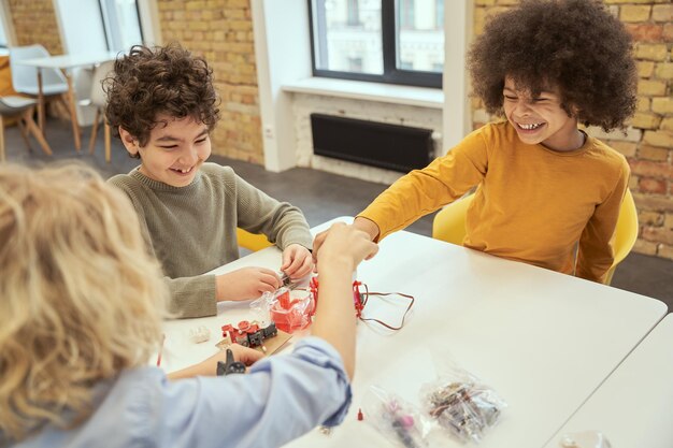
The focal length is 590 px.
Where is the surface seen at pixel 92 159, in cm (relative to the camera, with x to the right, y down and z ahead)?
(-223, -59, 536)

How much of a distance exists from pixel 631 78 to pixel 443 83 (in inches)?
77.8

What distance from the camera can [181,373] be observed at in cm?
107

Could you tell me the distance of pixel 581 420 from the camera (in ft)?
3.09

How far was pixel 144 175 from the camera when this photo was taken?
1.55m

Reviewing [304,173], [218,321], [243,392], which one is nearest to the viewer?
[243,392]

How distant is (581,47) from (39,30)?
23.0 feet

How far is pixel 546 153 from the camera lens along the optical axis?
1.55 m

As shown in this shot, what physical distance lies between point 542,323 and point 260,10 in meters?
3.67

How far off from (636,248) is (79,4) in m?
5.96

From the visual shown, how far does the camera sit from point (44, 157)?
5.53 meters

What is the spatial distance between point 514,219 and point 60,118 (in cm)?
688

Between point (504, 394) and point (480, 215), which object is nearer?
point (504, 394)

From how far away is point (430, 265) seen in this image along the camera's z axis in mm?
1484

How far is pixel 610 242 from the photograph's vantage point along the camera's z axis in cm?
160

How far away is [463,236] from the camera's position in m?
1.86

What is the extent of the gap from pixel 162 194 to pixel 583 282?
1.07 metres

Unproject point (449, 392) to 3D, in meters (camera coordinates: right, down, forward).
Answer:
(0.19, 0.29, 0.99)

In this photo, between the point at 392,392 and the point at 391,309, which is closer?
the point at 392,392

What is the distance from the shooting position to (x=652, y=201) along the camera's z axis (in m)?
2.92

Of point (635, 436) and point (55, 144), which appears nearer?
point (635, 436)

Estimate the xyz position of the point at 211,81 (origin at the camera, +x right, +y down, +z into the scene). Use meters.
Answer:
(-0.34, -0.39, 1.59)

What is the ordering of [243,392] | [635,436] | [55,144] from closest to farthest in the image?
[243,392] → [635,436] → [55,144]
